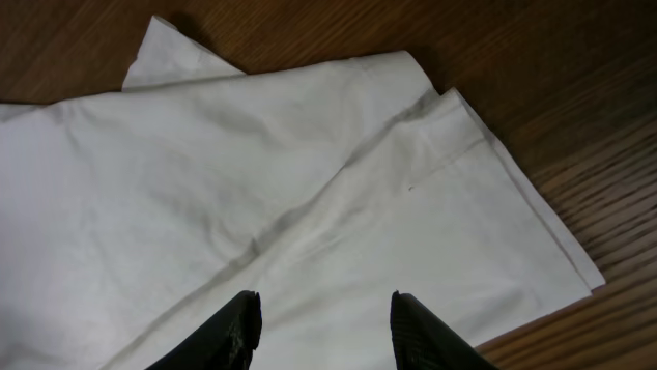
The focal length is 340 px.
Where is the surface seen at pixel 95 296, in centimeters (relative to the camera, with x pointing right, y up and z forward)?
(-19.0, -9.2, 27.1)

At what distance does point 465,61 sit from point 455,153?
5.0cm

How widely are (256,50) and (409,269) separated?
16.6 cm

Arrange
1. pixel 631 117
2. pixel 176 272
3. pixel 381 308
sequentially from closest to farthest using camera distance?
1. pixel 631 117
2. pixel 381 308
3. pixel 176 272

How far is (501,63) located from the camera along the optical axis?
0.178m

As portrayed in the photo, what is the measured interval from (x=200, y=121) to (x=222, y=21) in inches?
2.54

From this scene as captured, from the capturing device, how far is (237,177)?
224 millimetres

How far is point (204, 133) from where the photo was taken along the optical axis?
0.732ft

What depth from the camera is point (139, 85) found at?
22.8cm

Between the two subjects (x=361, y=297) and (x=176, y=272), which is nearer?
(x=361, y=297)

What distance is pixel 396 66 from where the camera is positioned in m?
0.188

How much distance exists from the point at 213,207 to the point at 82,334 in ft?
0.586

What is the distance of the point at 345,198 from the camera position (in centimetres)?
21.0

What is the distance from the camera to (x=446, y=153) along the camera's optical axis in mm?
192

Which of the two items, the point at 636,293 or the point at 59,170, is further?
the point at 59,170

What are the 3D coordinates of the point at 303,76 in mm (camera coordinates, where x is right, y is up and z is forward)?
(-15, 65, 202)

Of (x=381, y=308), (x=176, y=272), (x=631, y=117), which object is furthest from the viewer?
(x=176, y=272)

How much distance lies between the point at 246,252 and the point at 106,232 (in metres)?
0.118

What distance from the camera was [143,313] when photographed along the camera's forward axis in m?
0.263

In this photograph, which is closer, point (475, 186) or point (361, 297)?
point (475, 186)

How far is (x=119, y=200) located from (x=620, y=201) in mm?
318

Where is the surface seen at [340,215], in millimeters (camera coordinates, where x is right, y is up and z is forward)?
(8, -19, 213)

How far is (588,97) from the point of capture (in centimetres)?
17.2
